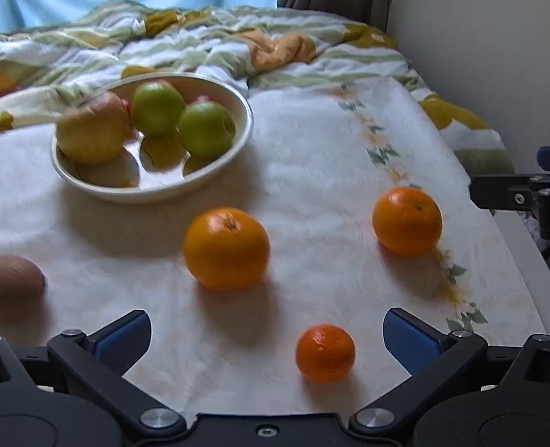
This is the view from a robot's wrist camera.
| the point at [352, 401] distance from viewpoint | 20 centimetres. |
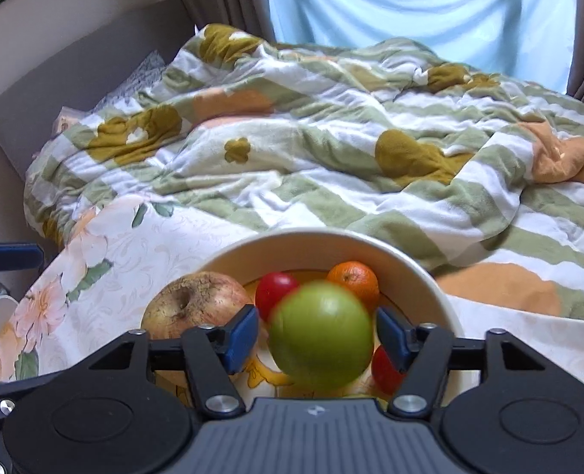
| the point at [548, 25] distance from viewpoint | 66 centimetres. |
